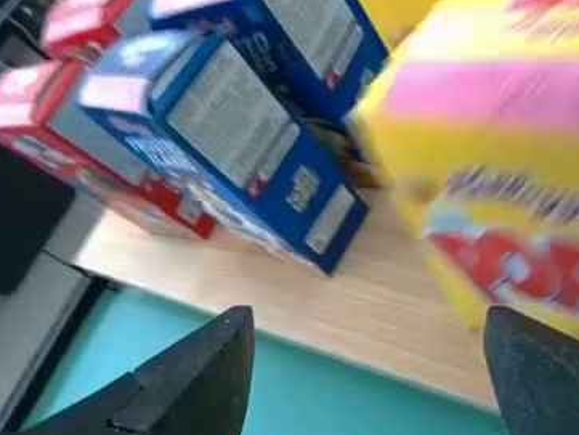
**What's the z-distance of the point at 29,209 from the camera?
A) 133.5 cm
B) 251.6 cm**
B

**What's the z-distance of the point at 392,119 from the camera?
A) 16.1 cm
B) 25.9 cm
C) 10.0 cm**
C

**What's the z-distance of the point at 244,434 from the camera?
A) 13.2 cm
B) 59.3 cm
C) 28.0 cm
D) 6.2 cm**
C

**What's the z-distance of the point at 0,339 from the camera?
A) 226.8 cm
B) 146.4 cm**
A

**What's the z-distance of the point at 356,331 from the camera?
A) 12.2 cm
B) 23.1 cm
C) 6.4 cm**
B

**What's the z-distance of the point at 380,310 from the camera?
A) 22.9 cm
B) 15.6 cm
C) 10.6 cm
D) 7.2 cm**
A

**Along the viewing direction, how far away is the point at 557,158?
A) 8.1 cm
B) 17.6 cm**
A

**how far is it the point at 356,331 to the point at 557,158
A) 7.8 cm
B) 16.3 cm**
B

